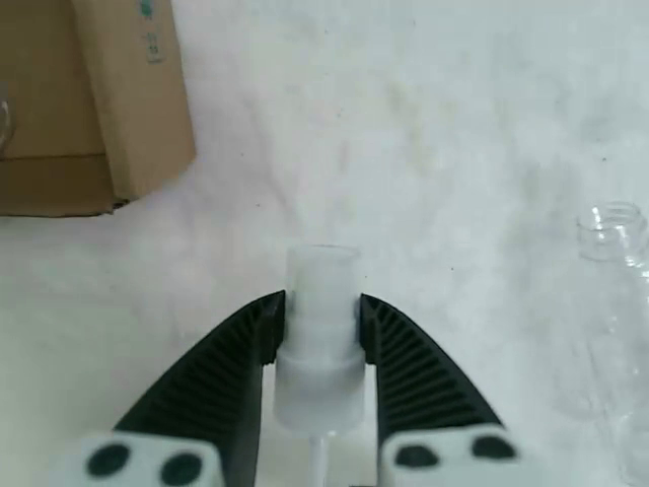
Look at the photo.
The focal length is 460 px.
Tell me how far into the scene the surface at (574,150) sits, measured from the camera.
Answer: 156 millimeters.
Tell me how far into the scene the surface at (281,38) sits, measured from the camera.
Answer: 148 millimeters.
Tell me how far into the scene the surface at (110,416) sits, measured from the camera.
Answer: 222 millimeters.
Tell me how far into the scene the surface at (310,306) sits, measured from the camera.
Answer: 125 millimeters.
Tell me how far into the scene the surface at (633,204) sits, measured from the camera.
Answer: 162 millimeters.
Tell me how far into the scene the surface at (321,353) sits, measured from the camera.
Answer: 123 millimeters.
